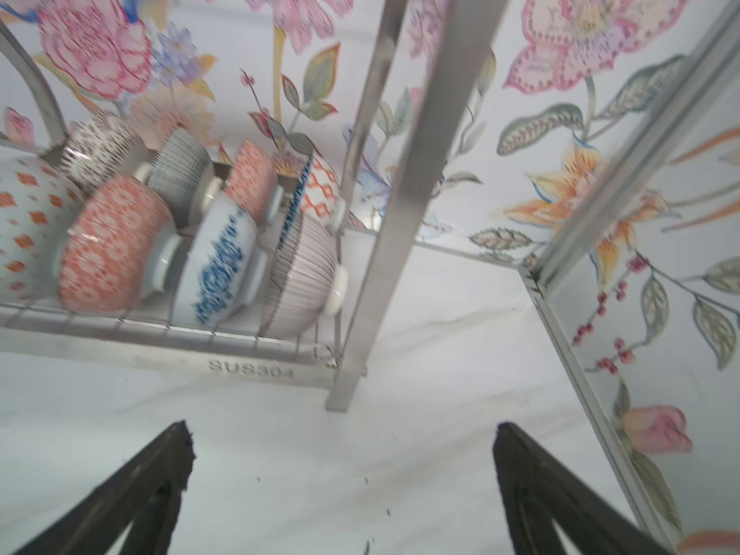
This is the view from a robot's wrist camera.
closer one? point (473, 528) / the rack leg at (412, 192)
That would be the rack leg at (412, 192).

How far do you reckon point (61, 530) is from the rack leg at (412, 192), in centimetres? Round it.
16 centimetres

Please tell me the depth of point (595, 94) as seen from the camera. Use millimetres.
Around 419 millimetres.

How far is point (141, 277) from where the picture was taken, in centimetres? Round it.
Looks like 24 centimetres.

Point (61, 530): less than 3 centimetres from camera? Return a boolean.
false

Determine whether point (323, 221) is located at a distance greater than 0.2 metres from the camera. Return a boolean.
true

